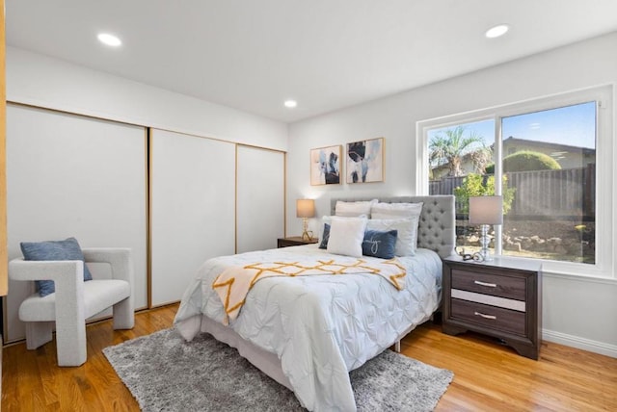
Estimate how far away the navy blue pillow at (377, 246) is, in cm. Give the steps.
Edges: (362, 244), (396, 244)
Physical size ≈ 32.2 cm
Apparent size = 396 − 362 = 34 px
Focal length ≈ 300 px
Depth = focal length × physical size / apparent size = 300 × 32.2 / 34 = 284.1 cm
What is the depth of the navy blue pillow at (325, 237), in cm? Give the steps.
Edges: (327, 223), (322, 249)
Physical size ≈ 29.9 cm
Apparent size = √((327 − 322)² + (249 − 223)²) = 26 px
Depth = focal length × physical size / apparent size = 300 × 29.9 / 26 = 345.0 cm
